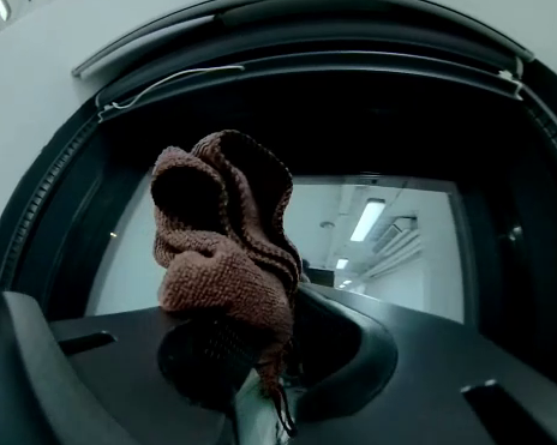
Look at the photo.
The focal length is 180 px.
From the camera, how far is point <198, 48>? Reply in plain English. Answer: The depth is 15.9 cm.
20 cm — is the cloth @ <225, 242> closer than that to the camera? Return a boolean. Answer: true
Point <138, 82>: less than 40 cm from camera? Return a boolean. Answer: true
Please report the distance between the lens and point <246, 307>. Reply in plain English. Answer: The camera is 6.6 cm from point <246, 307>.
